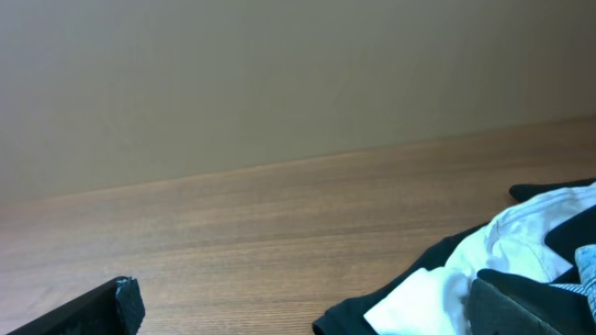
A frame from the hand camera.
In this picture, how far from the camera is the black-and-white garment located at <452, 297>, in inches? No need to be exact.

Roughly 11 inches.

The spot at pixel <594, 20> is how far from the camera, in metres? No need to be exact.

I'd say 0.49 metres.

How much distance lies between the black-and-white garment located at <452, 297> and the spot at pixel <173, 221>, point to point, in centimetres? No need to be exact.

I'd say 41 centimetres.

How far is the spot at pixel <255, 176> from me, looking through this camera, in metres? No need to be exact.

Around 0.62 metres.

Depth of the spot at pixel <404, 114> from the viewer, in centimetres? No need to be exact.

Estimated at 58 centimetres.

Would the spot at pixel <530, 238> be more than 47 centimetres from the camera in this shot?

No

